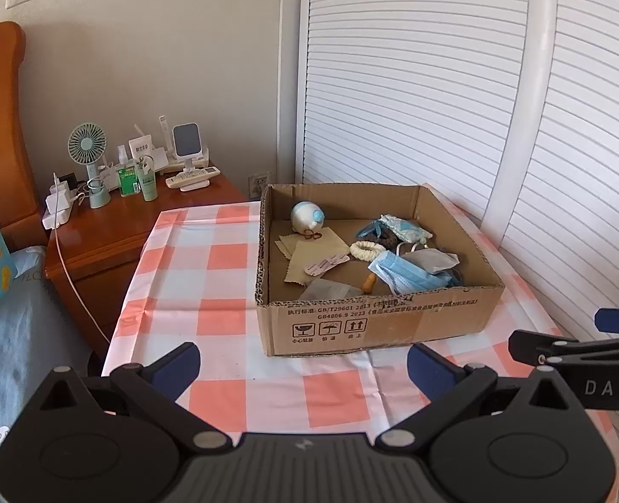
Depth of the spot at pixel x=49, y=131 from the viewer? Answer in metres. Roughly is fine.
0.64 m
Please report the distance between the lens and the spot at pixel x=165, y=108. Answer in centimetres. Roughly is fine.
82 cm
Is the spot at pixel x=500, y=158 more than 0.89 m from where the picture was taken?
no
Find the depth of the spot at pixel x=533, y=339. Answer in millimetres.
135 mm
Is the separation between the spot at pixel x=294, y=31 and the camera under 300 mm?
no
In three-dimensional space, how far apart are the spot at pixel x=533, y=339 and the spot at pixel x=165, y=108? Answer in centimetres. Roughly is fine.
100 cm
